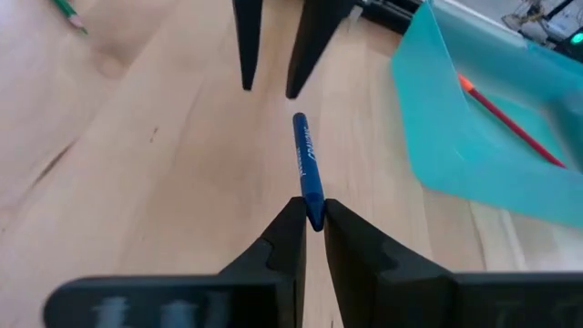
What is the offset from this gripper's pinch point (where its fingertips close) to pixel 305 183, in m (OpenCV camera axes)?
(-0.005, -0.011, 0.003)

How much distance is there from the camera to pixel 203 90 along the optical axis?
0.702 ft

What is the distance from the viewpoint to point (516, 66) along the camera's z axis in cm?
34.6

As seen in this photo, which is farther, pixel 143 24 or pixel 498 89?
pixel 498 89

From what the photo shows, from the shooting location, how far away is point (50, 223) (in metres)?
0.14

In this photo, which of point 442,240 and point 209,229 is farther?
point 442,240

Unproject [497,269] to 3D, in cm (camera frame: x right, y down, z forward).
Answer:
(15.9, 8.0, 22.2)

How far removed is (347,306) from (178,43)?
0.23m

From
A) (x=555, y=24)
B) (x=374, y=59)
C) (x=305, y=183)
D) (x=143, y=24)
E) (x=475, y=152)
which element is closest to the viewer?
(x=305, y=183)

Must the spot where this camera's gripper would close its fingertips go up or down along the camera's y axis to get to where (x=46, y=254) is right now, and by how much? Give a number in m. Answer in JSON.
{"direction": "down", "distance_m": 0.023}

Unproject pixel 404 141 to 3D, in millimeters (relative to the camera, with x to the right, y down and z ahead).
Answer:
(103, -20, 263)

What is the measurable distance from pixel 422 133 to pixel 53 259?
0.827ft

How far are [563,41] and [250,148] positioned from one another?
3.54 metres

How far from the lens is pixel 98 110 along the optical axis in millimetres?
178

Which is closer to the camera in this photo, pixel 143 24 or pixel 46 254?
pixel 46 254

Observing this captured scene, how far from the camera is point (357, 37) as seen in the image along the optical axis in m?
0.33

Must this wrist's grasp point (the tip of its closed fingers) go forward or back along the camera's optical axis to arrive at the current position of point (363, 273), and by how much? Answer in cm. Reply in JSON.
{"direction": "back", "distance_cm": 4.2}

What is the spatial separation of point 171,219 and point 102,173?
0.04m

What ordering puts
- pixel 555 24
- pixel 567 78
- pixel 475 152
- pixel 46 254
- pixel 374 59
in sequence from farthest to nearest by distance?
pixel 555 24
pixel 567 78
pixel 374 59
pixel 475 152
pixel 46 254

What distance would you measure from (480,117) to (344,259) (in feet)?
1.08

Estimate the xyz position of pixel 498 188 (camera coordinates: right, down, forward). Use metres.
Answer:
(0.165, 0.019, 0.230)

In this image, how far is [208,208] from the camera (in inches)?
6.68

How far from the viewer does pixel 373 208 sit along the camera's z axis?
0.692ft

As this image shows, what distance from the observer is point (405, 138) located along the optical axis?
0.867ft

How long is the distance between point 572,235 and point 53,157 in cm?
41.7

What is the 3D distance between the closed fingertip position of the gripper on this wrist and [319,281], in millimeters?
79

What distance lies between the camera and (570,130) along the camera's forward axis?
0.36 metres
